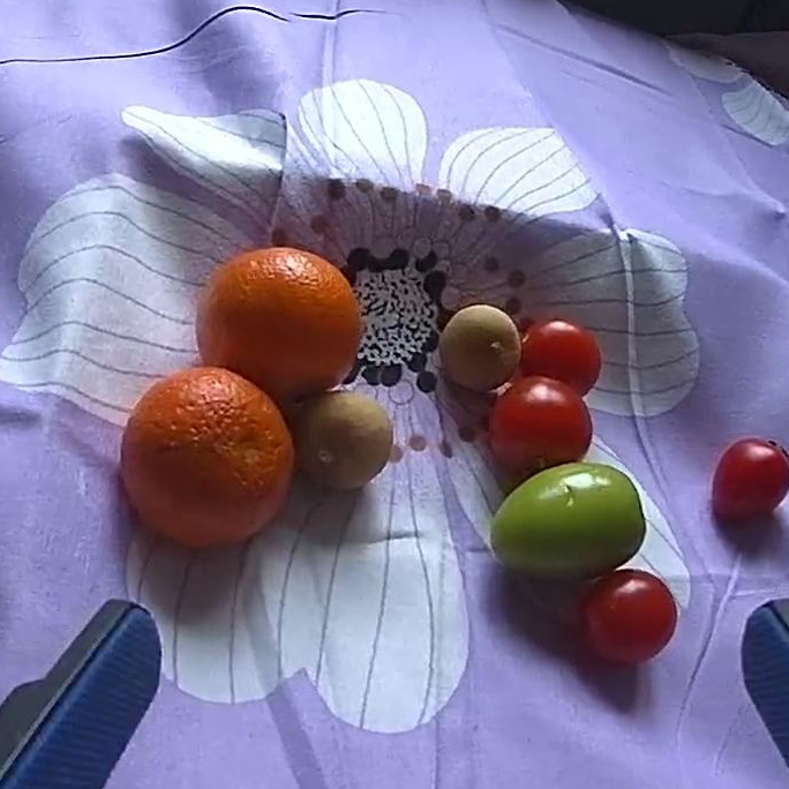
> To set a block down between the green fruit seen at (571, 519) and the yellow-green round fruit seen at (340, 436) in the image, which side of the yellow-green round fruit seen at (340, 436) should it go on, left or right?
right
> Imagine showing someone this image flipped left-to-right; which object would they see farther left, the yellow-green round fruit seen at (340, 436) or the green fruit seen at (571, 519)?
the green fruit
